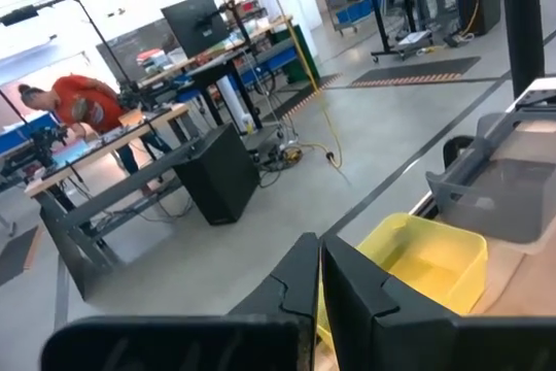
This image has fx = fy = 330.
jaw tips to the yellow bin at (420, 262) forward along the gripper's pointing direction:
0.279 metres.
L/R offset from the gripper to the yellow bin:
Right by 0.160 metres.
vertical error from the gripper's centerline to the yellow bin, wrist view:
Down by 0.183 metres.
